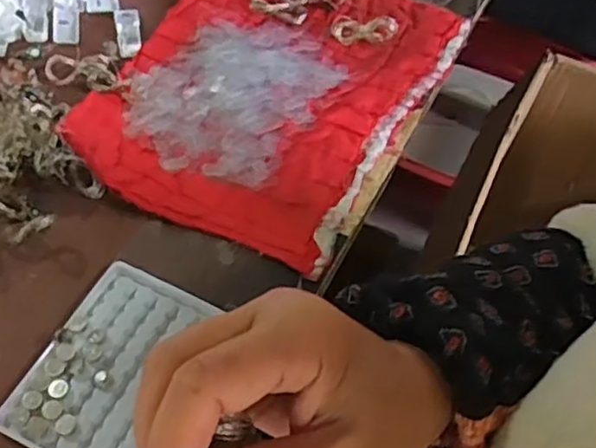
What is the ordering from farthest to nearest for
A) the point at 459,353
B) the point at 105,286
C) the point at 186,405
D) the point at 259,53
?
the point at 259,53 → the point at 105,286 → the point at 459,353 → the point at 186,405

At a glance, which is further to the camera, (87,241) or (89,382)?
(87,241)

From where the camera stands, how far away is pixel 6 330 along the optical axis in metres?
0.420

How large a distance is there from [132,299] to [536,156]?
0.760 m

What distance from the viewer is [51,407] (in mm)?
379

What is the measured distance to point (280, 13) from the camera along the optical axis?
1.993 feet

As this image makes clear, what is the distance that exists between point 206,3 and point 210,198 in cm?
20.5

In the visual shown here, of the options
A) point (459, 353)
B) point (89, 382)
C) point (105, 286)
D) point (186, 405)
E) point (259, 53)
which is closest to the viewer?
point (186, 405)

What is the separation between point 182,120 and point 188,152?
3.1 centimetres

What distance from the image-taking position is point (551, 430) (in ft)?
0.810

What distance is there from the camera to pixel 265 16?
1.976 ft

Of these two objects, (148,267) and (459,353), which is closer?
(459,353)

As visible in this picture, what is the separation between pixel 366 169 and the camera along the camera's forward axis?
51.7 cm

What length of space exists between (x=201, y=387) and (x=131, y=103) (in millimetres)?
371

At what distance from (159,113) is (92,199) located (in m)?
0.090

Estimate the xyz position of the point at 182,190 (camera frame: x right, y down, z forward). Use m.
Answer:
(-0.082, -0.023, 0.486)

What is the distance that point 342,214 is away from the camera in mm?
487

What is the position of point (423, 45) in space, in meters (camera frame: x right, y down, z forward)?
(0.105, -0.148, 0.600)

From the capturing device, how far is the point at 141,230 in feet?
1.531

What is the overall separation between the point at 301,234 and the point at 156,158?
121 millimetres

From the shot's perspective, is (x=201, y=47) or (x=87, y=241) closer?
(x=87, y=241)

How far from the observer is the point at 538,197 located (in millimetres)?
1072

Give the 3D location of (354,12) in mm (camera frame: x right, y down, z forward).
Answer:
(47, -179, 610)
